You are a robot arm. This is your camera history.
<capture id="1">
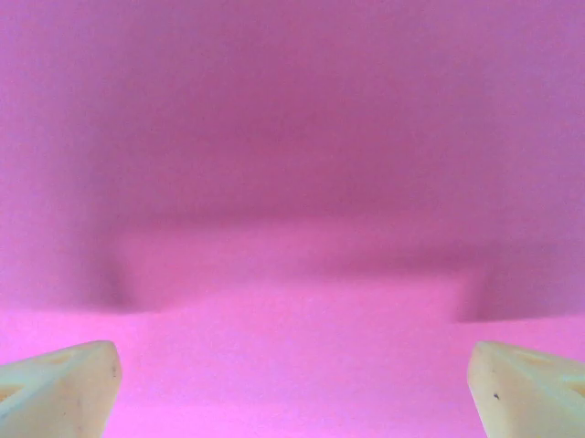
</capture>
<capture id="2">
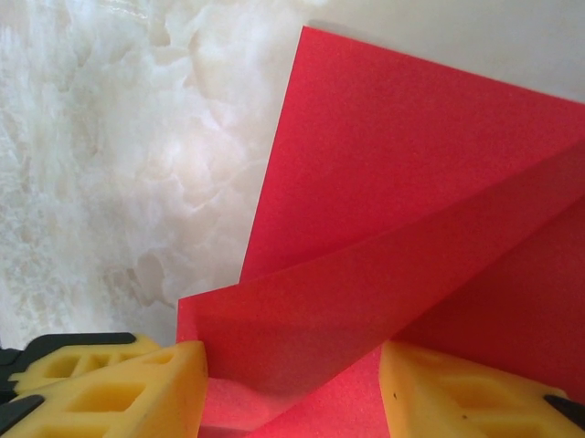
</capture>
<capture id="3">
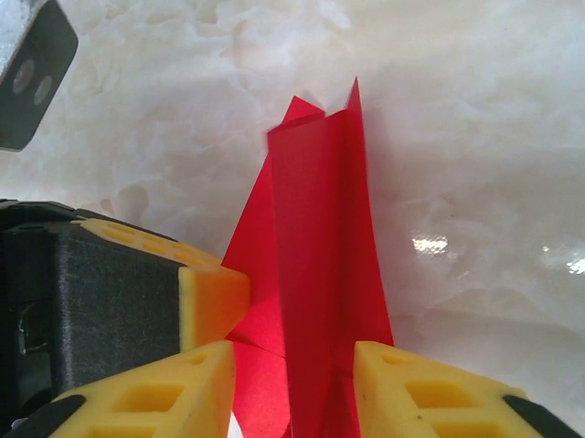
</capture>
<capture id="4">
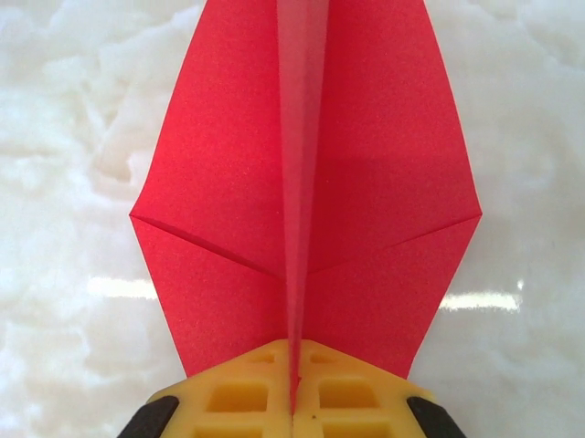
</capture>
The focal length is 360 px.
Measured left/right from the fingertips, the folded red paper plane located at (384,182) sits 26 mm to the right.
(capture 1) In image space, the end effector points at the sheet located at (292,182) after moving up.
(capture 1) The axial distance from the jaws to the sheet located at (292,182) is 17 mm.
